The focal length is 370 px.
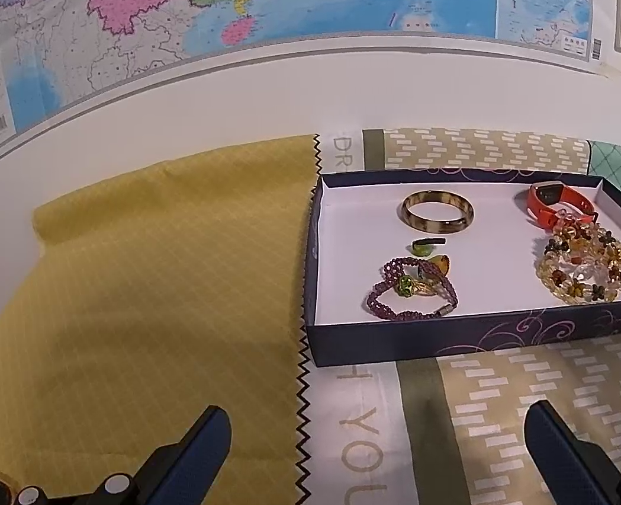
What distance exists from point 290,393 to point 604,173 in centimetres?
47.2

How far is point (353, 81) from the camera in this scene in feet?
1.20

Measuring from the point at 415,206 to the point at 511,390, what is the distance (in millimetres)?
190

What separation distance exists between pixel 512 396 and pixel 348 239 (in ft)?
0.55

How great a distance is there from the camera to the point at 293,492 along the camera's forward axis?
132 mm

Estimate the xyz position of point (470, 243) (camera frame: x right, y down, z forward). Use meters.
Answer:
(0.120, -0.009, 0.257)

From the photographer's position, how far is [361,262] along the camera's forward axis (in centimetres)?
25.5

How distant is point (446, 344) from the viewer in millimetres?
174

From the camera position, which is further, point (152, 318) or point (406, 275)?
point (152, 318)

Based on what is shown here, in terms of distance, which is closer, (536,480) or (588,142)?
(536,480)

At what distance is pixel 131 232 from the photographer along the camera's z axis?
0.37 m

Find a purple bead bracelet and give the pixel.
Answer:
(410, 296)

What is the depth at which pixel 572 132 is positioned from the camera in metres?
0.36

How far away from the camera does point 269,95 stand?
0.38 metres

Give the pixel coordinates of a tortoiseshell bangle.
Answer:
(437, 213)

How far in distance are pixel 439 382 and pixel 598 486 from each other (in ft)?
0.40

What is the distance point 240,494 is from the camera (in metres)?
0.13

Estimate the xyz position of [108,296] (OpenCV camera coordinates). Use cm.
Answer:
(-17.5, 3.0, 27.5)

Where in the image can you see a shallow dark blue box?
(492,334)

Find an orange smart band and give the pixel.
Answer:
[554,201]

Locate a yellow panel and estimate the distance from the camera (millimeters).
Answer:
(138, 312), 251 millimeters

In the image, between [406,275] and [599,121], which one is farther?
[599,121]
